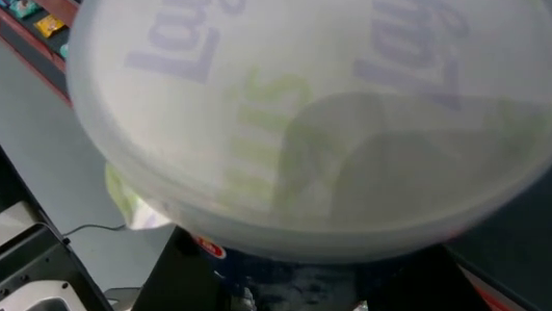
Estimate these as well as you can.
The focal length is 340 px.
### Say the depth of point (32, 258). Answer in a sentence.
The camera is separated from point (32, 258) by 0.44 meters.

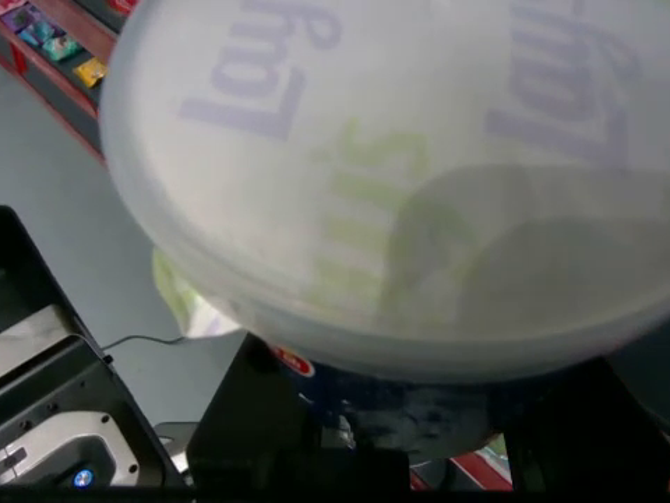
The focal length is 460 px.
### Say the depth of point (83, 187). Answer in a sentence.
The camera is separated from point (83, 187) by 1.64 meters.

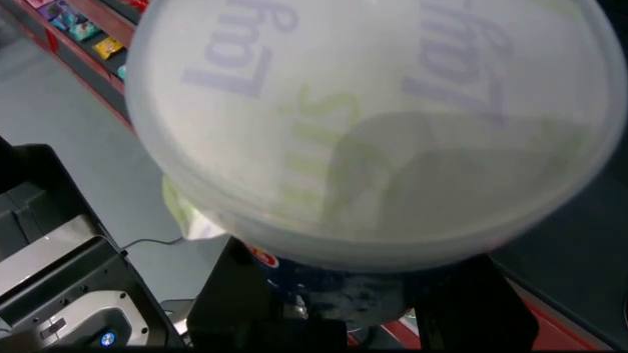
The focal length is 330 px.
### Say the depth of point (99, 129). Answer in a sentence.
The camera is separated from point (99, 129) by 1.57 meters.

